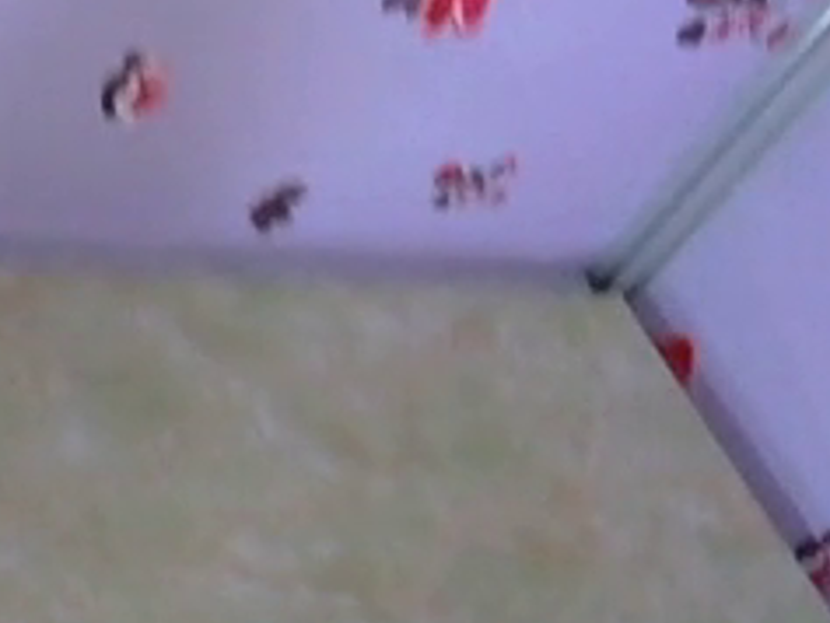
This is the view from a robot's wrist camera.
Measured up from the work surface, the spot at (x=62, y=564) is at 0 millimeters.
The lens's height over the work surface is 485 millimeters.
